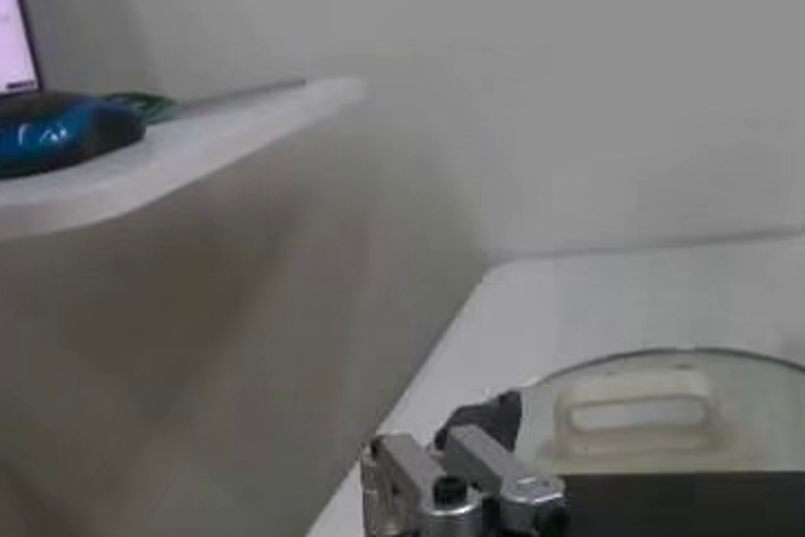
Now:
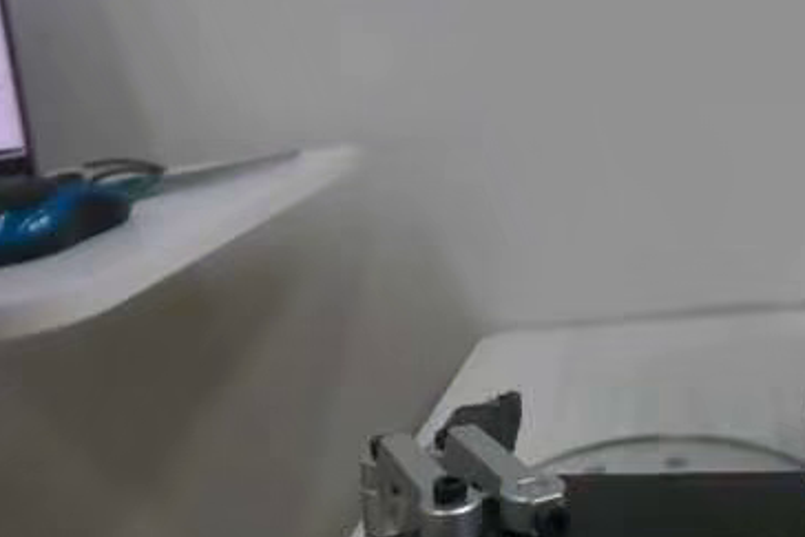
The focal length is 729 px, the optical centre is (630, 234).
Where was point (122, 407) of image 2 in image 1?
[142, 342]
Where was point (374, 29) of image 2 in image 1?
out of view
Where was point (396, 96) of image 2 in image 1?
[401, 25]
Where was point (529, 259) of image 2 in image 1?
[536, 189]
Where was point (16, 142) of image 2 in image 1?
[27, 75]
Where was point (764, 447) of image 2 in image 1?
[768, 357]
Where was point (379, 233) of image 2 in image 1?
[387, 164]
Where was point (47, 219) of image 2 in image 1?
[66, 131]
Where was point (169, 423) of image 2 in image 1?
[188, 356]
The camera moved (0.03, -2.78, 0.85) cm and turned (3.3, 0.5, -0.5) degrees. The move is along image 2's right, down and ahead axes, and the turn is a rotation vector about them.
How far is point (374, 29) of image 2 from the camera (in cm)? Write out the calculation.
Match in image 1: out of view, so can't triangulate
Estimated depth ≈ 65.3 cm
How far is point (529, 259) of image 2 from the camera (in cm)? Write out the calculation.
Match in image 1: (536, 189)
Lens distortion: small
Corrected for the turn = (536, 189) rotated by (-3.3, -0.5, 0.5) degrees = (530, 230)
Shift in y = 230 − 259 = -29 px
Pixels from centre = 230 − 234 = -4 px
Depth = (focal length × move down − pixels from centre × move ahead) / shift = (729 × (-2.78) − (-4) × 0.85) / (-29) = (-2026.62 − (-3.4)) / (-29) = -2023.22 / (-29) = 69.8 cm
